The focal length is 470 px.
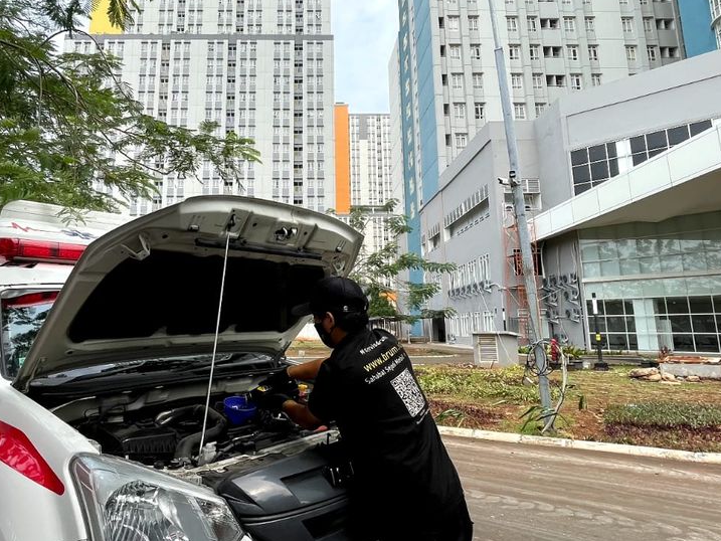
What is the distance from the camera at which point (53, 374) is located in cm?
212

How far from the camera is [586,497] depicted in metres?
4.68

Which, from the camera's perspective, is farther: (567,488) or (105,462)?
(567,488)

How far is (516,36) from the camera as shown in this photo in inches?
1671

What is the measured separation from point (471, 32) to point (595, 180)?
73.7 feet

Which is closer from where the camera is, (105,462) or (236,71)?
(105,462)

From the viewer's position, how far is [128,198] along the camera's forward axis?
5579 mm

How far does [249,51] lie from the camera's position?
58246mm

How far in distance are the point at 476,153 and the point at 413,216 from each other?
778 inches

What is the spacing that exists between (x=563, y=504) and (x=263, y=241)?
154 inches

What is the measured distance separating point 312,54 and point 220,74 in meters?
11.6

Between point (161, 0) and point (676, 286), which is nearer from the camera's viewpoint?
point (676, 286)

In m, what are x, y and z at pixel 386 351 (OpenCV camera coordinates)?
(0.09, 0.34, 1.96)

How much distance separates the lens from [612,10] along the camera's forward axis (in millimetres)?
43951

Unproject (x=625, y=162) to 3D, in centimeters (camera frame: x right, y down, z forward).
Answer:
(1303, -532, 2592)

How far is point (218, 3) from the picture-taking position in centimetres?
5945

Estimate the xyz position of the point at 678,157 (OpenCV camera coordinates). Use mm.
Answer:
(11238, -3995, 18861)

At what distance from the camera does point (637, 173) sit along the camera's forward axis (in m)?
20.6

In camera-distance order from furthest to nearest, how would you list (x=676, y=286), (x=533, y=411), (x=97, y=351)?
(x=676, y=286)
(x=533, y=411)
(x=97, y=351)

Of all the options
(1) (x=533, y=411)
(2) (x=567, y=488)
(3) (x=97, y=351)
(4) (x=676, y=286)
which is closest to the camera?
(3) (x=97, y=351)

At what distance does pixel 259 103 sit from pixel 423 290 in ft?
155

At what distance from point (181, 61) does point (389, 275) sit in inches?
2070

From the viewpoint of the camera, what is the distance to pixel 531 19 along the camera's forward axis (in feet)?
141
